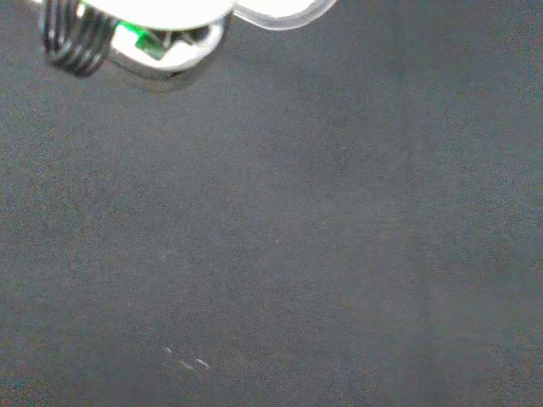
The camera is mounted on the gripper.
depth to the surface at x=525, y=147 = 31.5 cm
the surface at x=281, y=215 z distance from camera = 25.4 cm
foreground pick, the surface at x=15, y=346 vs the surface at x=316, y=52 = The surface at x=15, y=346
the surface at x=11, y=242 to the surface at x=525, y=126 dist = 29.3 cm
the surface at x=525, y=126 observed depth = 32.5 cm
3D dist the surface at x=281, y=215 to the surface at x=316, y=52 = 12.4 cm
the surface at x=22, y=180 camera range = 23.6 cm
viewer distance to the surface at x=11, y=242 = 21.9 cm
